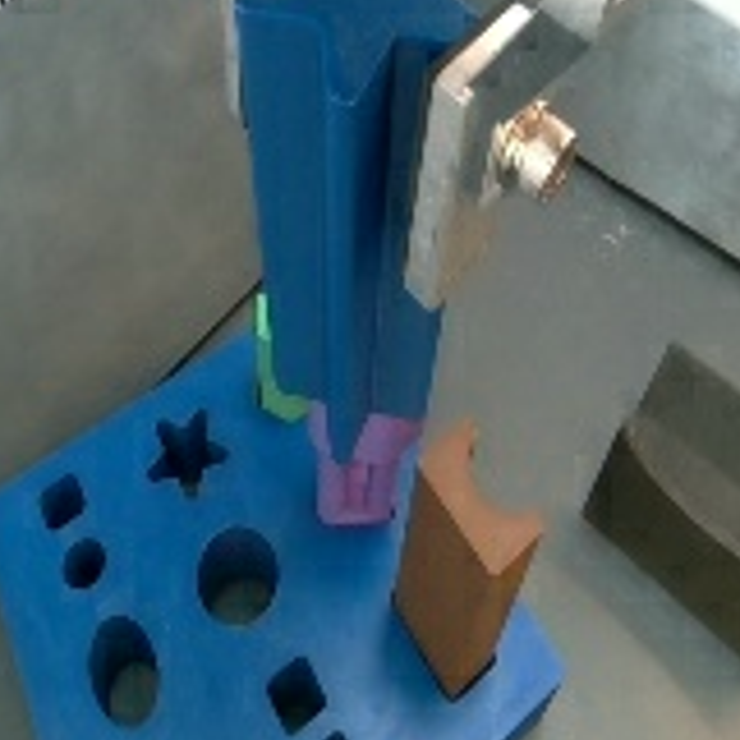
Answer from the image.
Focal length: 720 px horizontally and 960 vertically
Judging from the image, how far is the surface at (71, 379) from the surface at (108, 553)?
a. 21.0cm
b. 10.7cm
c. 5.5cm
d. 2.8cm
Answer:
b
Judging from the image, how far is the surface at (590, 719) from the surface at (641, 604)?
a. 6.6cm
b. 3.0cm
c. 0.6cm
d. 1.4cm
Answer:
a
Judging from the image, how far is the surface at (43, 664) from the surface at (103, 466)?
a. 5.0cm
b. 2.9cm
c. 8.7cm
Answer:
c
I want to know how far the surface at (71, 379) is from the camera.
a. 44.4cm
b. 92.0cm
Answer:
a
